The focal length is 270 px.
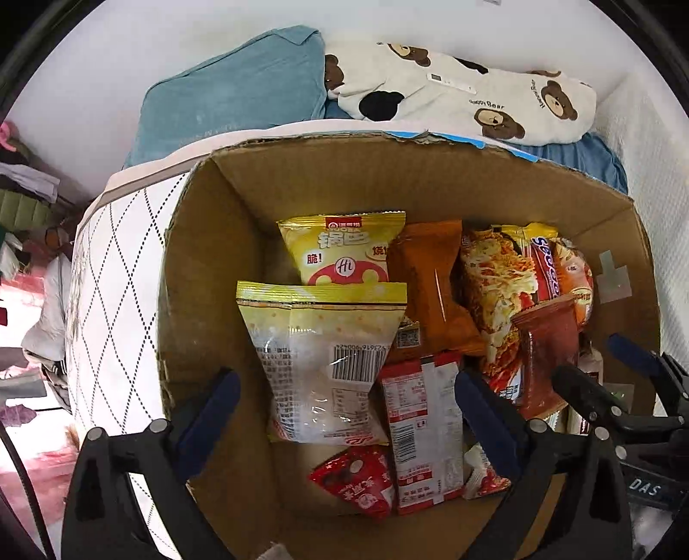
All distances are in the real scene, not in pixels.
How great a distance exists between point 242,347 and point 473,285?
0.159 metres

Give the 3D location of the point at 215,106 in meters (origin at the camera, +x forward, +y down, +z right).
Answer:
(0.606, -0.586, -0.412)

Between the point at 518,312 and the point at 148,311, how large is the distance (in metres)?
0.296

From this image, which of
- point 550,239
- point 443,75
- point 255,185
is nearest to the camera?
point 255,185

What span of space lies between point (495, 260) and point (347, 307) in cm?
12.1

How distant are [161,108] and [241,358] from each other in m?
1.010

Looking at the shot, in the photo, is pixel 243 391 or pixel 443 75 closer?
pixel 243 391

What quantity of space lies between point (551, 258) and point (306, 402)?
0.213 meters

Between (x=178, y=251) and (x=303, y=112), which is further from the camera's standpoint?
(x=303, y=112)

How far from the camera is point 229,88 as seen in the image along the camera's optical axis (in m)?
0.588

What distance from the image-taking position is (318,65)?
572 millimetres

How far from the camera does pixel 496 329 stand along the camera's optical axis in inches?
6.38

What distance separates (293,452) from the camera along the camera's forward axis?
17.1 centimetres

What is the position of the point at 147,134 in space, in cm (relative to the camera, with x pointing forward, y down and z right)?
(60.5, -55.7, -69.8)

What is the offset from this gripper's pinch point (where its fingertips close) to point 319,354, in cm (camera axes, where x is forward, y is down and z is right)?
(0.5, -0.3, -1.4)

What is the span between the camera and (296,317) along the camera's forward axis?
132 mm

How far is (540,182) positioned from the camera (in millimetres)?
124

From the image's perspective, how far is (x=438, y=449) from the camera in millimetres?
162

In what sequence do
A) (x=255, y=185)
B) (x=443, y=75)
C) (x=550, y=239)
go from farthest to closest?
(x=443, y=75), (x=550, y=239), (x=255, y=185)

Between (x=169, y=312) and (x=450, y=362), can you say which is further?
(x=450, y=362)

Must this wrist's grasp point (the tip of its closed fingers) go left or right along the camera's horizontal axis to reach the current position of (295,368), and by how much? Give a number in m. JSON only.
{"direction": "left", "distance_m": 0.027}

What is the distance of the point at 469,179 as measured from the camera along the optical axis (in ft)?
0.429

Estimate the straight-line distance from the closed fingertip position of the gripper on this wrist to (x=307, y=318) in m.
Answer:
0.029

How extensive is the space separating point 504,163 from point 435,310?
101mm

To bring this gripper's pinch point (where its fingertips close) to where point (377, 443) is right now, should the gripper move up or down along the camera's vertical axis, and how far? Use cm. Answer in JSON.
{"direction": "down", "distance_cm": 6.7}

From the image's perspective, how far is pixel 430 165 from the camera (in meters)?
0.121

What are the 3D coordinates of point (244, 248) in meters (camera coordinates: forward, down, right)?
(0.156, -0.028, -0.064)
